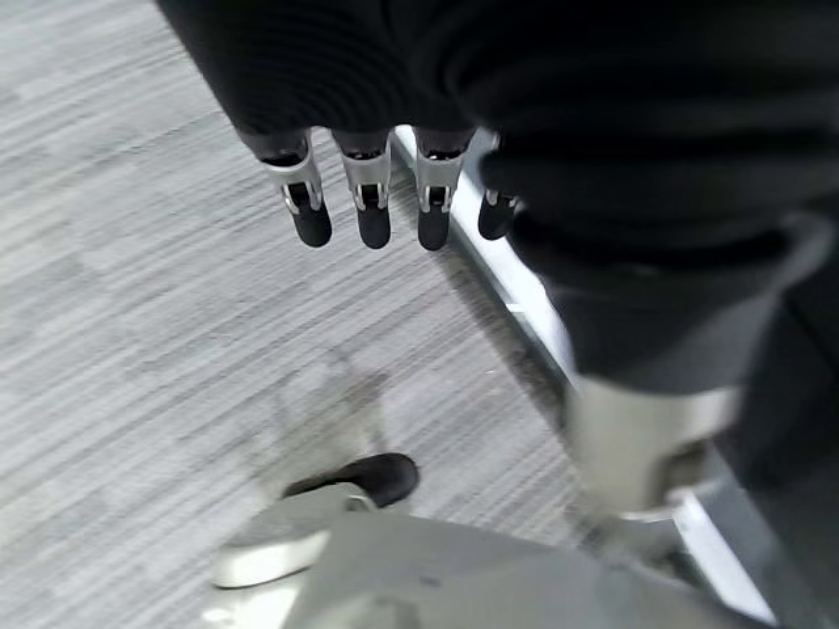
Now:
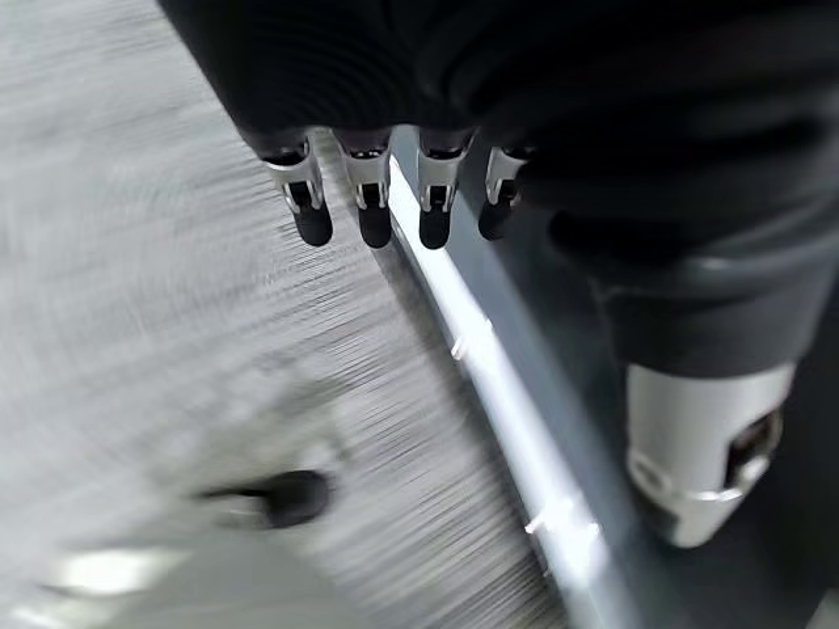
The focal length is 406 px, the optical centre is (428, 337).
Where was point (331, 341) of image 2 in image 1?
[388, 327]
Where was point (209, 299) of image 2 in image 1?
[269, 302]
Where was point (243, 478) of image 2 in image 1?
[330, 466]
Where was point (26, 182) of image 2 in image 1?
[85, 216]
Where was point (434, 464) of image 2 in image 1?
[507, 435]
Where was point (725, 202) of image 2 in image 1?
on the gripper
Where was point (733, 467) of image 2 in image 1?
on the gripper
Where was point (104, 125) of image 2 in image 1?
[144, 149]
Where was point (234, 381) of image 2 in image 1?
[305, 378]
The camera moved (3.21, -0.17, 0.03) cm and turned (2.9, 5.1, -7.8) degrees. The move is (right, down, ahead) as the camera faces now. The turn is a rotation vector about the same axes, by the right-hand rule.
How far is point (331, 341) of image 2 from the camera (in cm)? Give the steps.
Same point in image 1: (388, 327)
Lens distortion: small
Corrected for the turn = (388, 327) rotated by (-2.9, -5.1, 7.8) degrees = (352, 340)
Parallax in x = 352 - 331 = 21 px
Pixels from centre = 352 - 428 = -76 px
Depth = (focal length * move right - pixels from centre * move ahead) / parallax = (406 * 3.21 - (-76) * 0.03) / 21 = (1303.26 - (-2.28)) / 21 = 1305.54 / 21 = 62.2 cm
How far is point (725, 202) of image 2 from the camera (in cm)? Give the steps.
Same point in image 1: it moves with the camera, so can't triangulate
Depth by eye ≈ 4.1 cm
